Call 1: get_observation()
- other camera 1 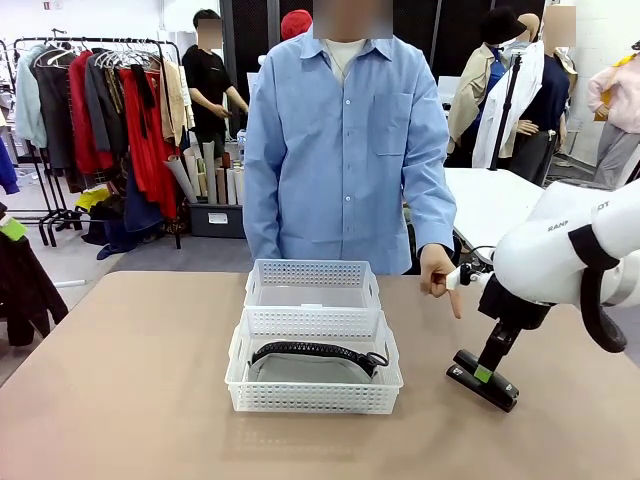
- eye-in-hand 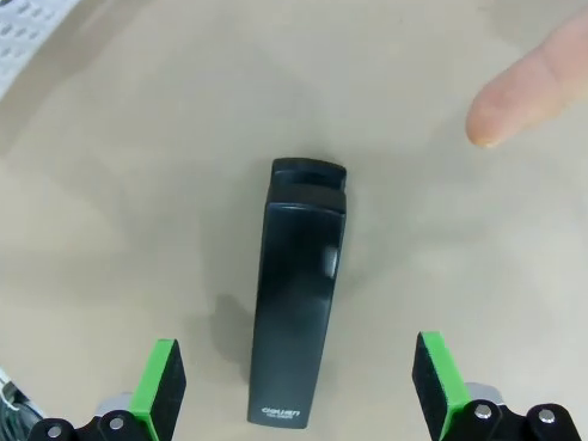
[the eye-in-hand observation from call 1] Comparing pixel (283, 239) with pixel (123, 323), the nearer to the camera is pixel (283, 239).
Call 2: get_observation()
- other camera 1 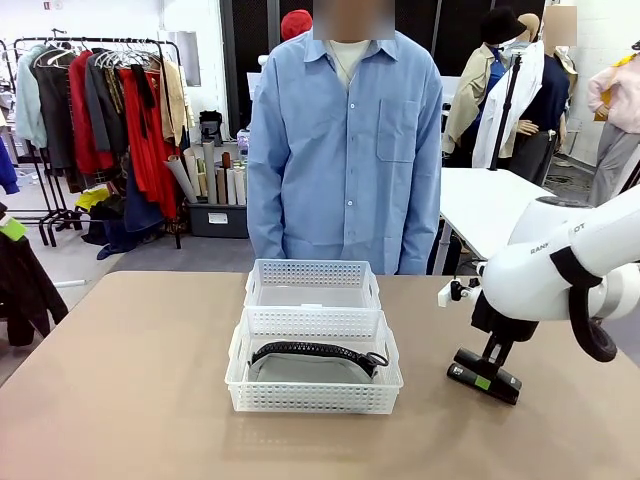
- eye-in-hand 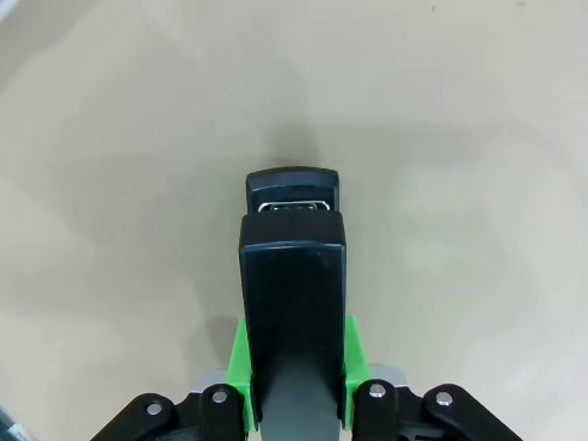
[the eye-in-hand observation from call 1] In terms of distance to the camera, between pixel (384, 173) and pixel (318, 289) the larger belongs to pixel (384, 173).
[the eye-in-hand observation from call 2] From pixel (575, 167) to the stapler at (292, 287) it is 14.2 cm.
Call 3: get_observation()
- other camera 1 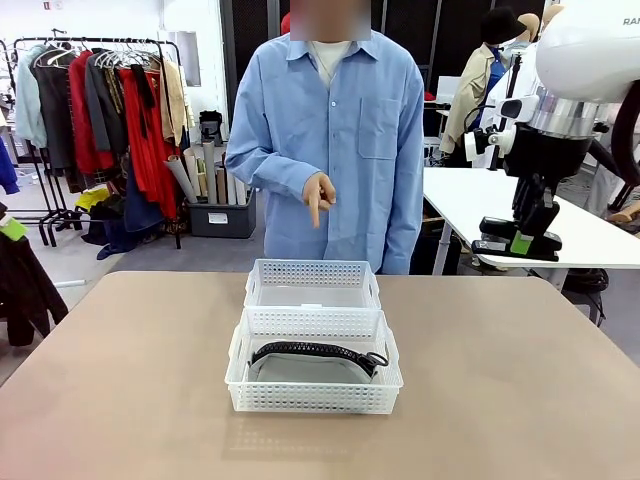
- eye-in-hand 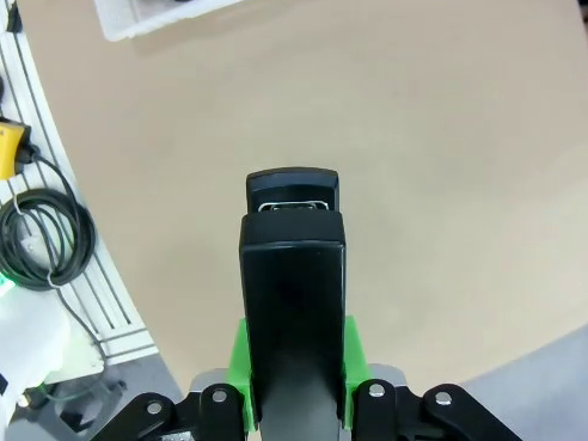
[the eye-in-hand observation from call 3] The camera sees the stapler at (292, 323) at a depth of 10.9 cm.
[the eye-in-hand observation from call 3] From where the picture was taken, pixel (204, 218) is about 43.5 cm away.
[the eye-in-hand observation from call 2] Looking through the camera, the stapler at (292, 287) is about 10.6 cm away.
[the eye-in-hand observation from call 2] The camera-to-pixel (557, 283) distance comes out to 17.7 cm.
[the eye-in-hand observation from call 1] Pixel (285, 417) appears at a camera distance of 17.7 cm.
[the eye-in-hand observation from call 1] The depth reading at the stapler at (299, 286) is 15.1 cm.
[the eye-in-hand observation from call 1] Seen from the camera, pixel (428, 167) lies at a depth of 18.9 cm.
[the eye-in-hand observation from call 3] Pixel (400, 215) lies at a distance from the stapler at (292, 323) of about 35.8 cm.
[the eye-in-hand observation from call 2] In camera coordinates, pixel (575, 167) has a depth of 16.2 cm.
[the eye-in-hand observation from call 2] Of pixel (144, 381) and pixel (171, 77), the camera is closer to pixel (171, 77).
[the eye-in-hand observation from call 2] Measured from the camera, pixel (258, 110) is 15.6 cm away.
